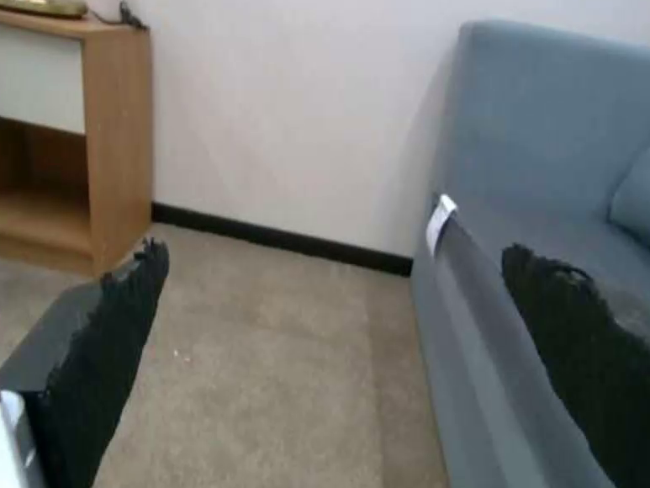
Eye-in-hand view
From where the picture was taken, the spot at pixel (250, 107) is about 121 cm away.
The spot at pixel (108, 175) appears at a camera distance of 100 cm.
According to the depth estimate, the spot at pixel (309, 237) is 131 cm from the camera.
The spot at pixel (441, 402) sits 79 cm from the camera.
